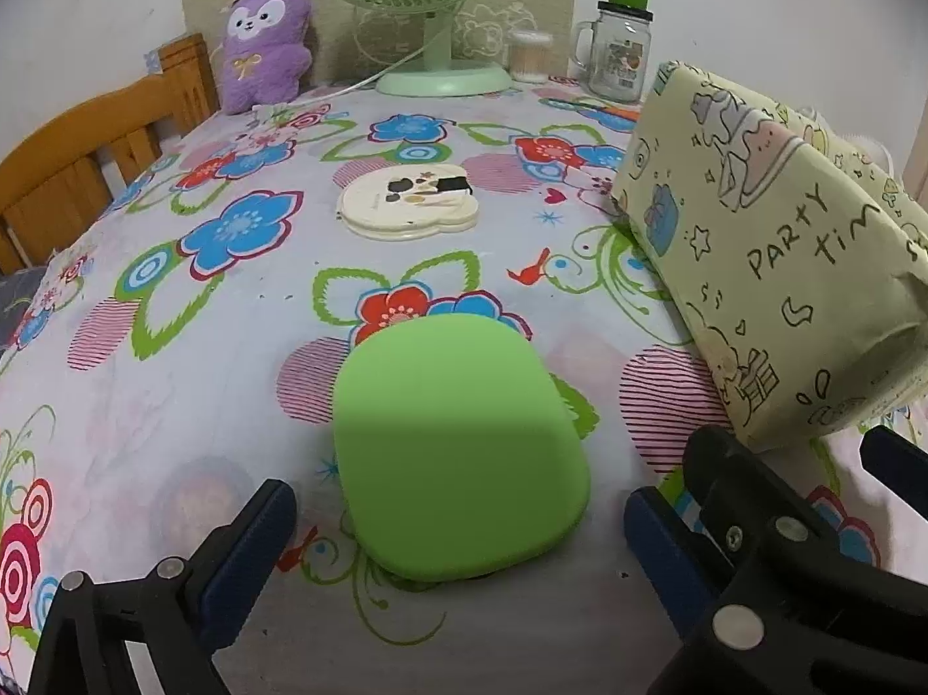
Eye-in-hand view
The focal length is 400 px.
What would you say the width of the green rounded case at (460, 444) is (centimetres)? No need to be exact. about 8 centimetres
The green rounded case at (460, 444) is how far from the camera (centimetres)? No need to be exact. about 12 centimetres
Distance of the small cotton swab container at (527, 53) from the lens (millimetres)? about 409 millimetres
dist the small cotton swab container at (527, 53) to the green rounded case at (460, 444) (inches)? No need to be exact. about 21 inches
